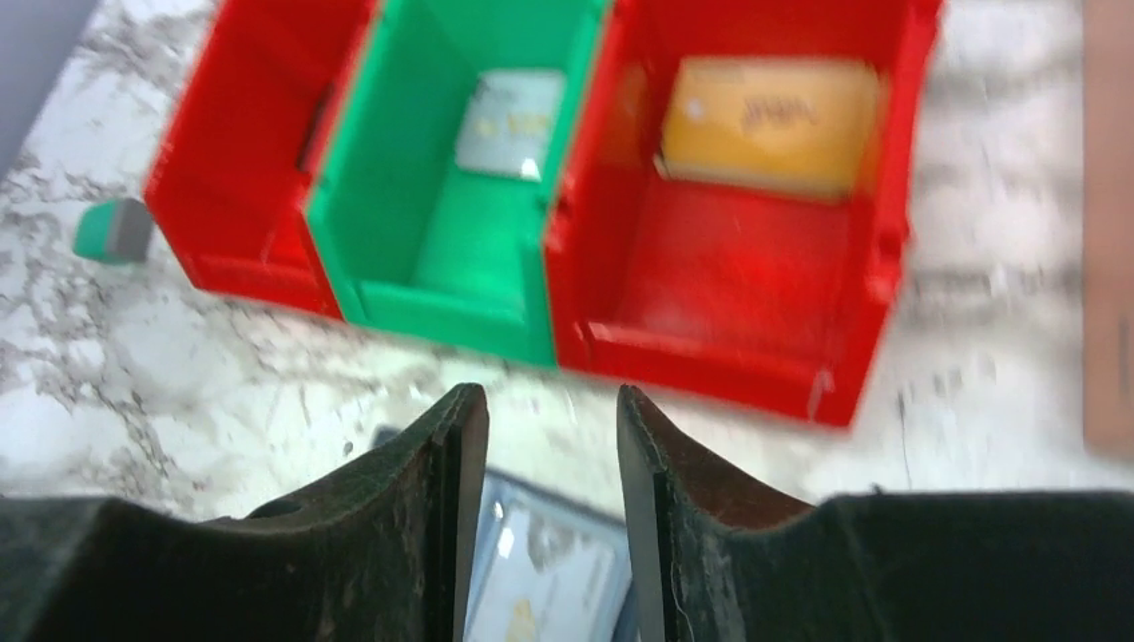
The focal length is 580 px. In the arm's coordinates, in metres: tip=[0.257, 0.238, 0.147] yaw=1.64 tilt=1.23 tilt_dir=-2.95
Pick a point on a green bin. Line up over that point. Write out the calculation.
Green bin: at (427, 228)
Spot straight below the gripper: (650, 453)
Gap right in the picture ≈ -0.120 m
Gap up in the picture ≈ 0.131 m
Picture right, in the arm's axes = (cos(yaw), sin(yaw)) = (cos(1.64), sin(1.64)) = (-0.069, 0.998)
Picture up, in the arm's axes = (-sin(yaw), cos(yaw)) = (-0.998, -0.069)
Move = gap right · picture right + gap up · picture up = -0.120 · (-0.069, 0.998) + 0.131 · (-0.998, -0.069) = (-0.122, -0.129) m
Target = tip + move = (0.257, 0.238) + (-0.122, -0.129) = (0.135, 0.109) m
Length of the move = √((-0.122)² + (-0.129)²) = 0.178 m
Already lined up (within 0.02 m)? 0.178 ≥ 0.02, so no
